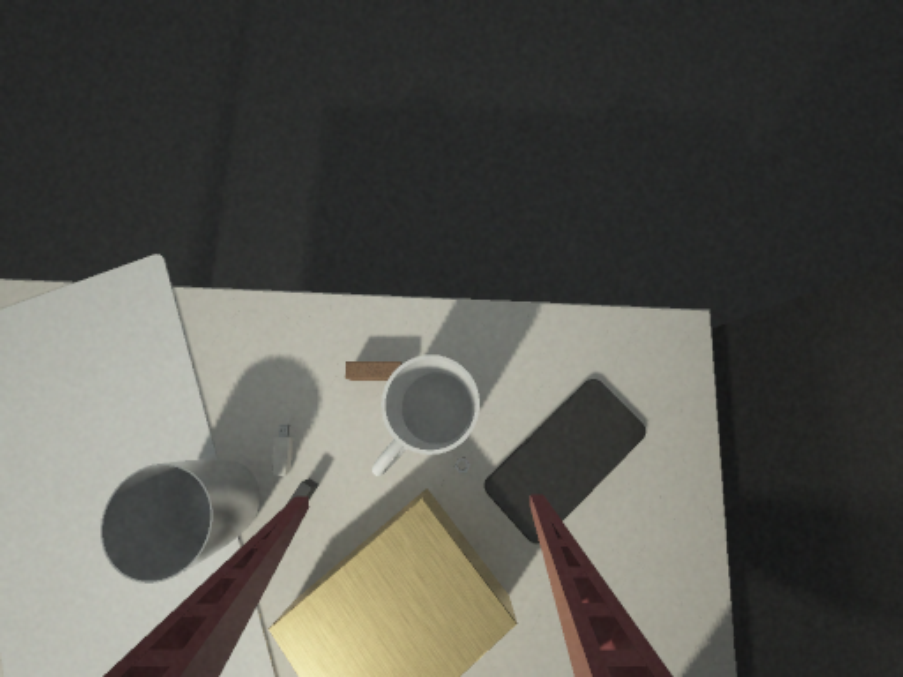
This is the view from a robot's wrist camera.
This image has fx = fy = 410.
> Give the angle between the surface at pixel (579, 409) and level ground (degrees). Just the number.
0
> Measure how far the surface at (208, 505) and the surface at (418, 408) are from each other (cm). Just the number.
21.1
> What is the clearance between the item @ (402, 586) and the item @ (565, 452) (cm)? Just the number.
4.1
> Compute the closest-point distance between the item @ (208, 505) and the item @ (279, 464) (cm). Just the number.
1.8
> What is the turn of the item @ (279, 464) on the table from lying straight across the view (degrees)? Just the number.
89
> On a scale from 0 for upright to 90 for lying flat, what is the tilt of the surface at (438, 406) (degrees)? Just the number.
90
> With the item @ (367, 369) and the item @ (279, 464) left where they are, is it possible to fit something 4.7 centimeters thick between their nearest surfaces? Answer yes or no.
Yes
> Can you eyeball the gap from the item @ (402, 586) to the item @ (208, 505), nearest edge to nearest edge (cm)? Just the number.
7.3
